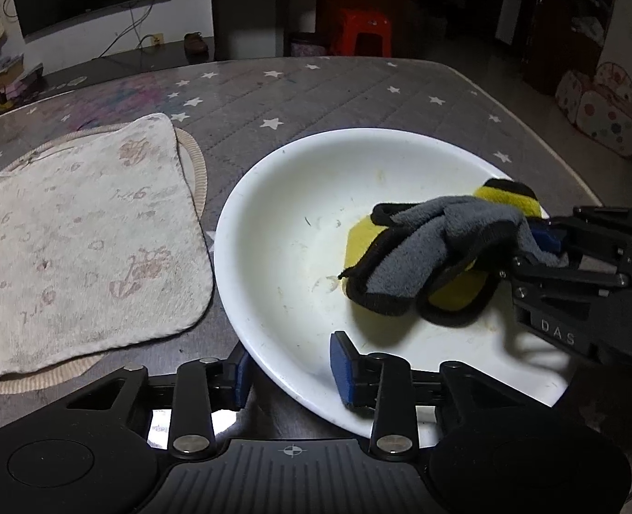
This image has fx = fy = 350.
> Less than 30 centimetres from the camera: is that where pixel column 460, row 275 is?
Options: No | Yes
Yes
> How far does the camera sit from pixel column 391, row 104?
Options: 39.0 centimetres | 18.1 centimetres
39.0 centimetres
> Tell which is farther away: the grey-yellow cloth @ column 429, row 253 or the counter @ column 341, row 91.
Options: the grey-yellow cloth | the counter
the counter
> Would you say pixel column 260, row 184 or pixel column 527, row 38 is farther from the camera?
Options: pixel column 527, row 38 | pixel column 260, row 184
pixel column 527, row 38
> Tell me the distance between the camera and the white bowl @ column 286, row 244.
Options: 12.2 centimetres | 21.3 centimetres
21.3 centimetres
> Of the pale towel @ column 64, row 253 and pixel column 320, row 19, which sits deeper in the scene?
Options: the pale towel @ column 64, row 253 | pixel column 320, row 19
pixel column 320, row 19
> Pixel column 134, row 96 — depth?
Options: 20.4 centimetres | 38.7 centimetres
38.7 centimetres
